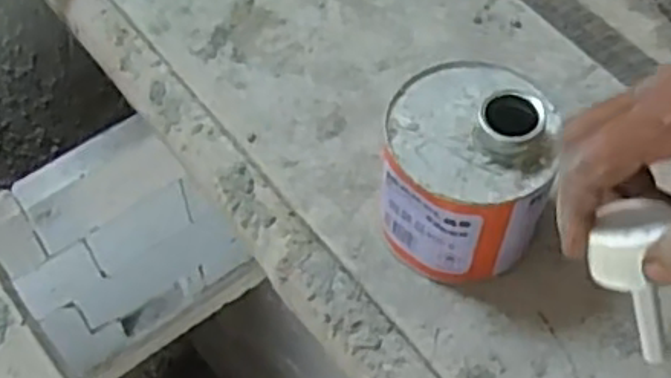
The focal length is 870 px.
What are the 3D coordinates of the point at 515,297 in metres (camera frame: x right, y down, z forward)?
(0.108, 0.065, 0.524)

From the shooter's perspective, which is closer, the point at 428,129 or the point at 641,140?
the point at 641,140

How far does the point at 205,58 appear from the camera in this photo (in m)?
0.641

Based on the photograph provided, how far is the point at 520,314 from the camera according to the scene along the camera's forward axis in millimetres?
518

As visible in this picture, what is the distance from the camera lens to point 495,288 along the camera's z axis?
527 mm

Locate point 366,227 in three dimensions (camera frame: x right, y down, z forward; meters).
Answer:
(0.019, 0.024, 0.552)

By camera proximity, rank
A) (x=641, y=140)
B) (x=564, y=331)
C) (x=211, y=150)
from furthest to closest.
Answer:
(x=211, y=150) → (x=564, y=331) → (x=641, y=140)

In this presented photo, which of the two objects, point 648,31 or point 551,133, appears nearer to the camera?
point 551,133

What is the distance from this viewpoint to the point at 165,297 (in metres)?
2.429

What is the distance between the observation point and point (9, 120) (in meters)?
2.629

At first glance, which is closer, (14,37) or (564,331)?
(564,331)

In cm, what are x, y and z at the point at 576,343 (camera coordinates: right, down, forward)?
(13.9, 8.9, 50.5)

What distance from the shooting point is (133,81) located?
25.76 inches

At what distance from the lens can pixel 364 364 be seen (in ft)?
1.700

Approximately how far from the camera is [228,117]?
608mm

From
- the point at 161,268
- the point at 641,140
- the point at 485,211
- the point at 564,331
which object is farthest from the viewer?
the point at 161,268

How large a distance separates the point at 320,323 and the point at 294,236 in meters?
0.058

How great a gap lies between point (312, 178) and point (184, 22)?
183 millimetres

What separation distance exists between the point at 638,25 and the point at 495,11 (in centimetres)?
10.5

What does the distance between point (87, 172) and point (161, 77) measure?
49.12 inches

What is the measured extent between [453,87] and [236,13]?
230 mm

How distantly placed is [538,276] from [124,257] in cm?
178.3

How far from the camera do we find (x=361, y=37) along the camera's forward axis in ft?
2.125
